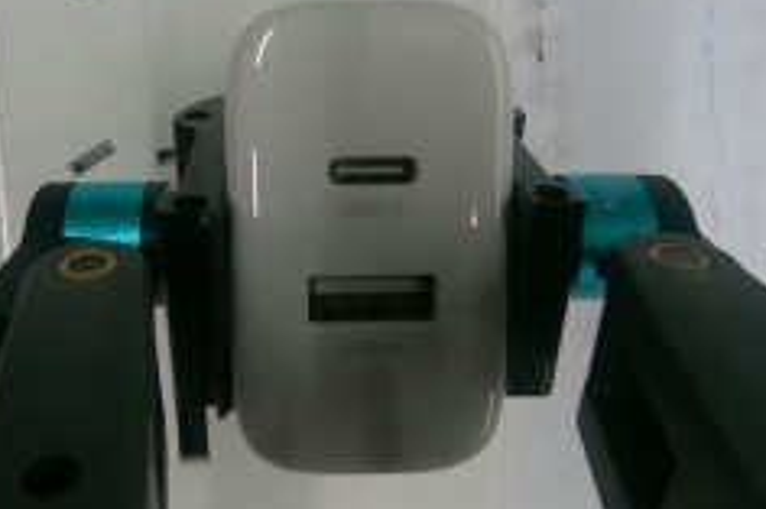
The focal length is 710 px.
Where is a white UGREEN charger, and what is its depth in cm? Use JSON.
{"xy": [368, 98], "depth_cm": 8.5}
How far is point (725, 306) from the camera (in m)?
0.067
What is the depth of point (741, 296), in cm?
6.9
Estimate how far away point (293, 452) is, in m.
0.091
